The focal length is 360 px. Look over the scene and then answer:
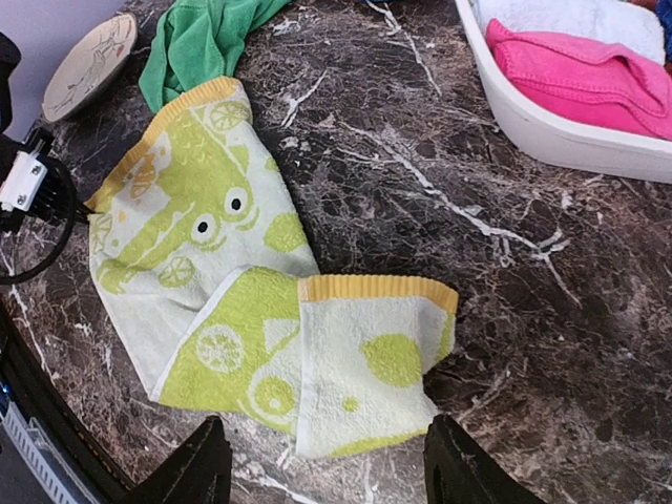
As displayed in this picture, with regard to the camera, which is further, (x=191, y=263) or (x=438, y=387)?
(x=191, y=263)

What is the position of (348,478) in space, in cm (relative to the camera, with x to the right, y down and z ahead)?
(1.5, 15.3, 21.1)

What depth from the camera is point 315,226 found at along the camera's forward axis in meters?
0.26

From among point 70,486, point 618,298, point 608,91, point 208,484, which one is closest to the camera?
point 208,484

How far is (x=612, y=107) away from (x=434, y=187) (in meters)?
0.15

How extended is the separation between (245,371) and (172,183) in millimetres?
187

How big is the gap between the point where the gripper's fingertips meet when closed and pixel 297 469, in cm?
16.2

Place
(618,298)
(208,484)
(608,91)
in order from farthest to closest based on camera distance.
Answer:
(618,298) → (608,91) → (208,484)

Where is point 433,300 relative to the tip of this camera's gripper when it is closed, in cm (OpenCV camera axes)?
(6.2, -2.4, 11.0)

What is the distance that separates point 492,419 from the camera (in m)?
0.20

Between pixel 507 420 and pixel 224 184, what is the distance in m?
0.28

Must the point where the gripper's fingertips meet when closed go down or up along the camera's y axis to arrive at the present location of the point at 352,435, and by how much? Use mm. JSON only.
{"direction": "down", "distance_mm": 51}

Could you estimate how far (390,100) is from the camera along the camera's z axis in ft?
0.91

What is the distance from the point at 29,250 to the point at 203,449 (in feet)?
1.46

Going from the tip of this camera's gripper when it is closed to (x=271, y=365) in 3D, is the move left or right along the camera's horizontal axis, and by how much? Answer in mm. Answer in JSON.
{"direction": "left", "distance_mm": 33}

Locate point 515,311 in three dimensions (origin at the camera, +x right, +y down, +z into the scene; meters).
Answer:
(0.126, 0.039, 0.215)

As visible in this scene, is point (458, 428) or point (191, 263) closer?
point (458, 428)

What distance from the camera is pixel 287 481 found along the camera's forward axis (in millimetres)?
219

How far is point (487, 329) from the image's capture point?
0.713 ft

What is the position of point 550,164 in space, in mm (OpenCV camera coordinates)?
(165, -65, 224)

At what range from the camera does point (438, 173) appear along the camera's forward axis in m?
0.25

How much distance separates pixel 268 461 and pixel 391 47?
0.36 meters

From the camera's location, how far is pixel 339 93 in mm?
292

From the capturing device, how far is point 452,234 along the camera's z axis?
0.24 m

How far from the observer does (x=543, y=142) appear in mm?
196

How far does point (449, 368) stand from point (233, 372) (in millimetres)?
138

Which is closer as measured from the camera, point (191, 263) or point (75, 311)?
point (191, 263)
